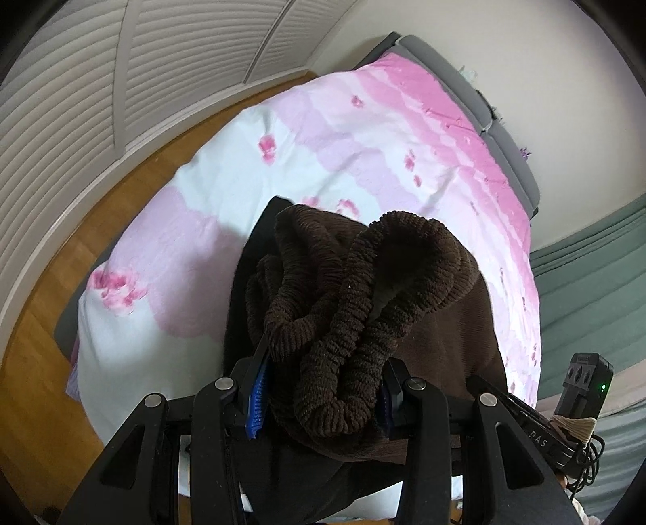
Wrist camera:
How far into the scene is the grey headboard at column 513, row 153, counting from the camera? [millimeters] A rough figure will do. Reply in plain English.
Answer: In camera coordinates, the grey headboard at column 513, row 153 has a depth of 1349 mm.
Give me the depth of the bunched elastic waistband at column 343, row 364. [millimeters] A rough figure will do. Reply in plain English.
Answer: In this image, the depth of the bunched elastic waistband at column 343, row 364 is roughly 85 mm.
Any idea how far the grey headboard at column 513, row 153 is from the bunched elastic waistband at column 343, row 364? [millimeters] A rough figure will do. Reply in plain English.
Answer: The direct distance between the grey headboard at column 513, row 153 and the bunched elastic waistband at column 343, row 364 works out to 2226 mm.
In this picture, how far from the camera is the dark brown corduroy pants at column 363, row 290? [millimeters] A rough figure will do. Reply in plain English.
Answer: Seen from the camera, the dark brown corduroy pants at column 363, row 290 lies at a depth of 91 mm.
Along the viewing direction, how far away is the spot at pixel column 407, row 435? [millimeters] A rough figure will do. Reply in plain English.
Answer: Looking through the camera, the spot at pixel column 407, row 435 is about 67 mm away.
